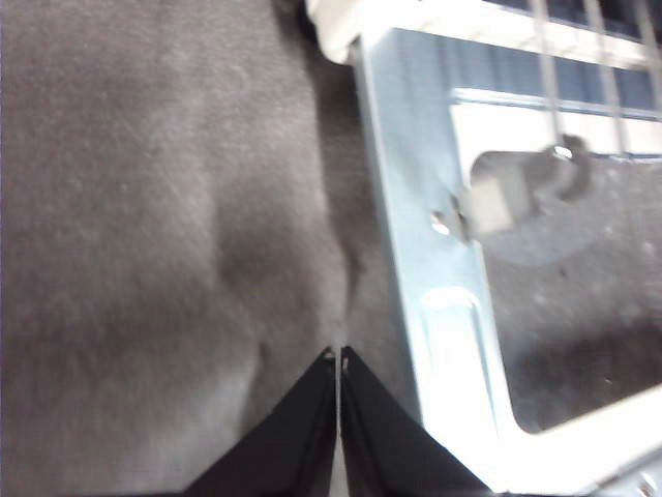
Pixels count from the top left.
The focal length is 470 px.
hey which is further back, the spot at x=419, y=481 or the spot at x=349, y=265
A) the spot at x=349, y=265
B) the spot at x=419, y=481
A

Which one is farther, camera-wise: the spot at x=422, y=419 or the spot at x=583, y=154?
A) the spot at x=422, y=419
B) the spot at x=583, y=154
B

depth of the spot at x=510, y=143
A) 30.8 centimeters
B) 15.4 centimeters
B

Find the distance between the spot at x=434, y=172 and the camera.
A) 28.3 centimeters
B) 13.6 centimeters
B

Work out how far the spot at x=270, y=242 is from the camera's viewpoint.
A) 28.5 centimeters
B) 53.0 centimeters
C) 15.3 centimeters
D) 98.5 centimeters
C

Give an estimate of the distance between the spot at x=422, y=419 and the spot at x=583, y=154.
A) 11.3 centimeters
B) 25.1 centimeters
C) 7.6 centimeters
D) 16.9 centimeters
A

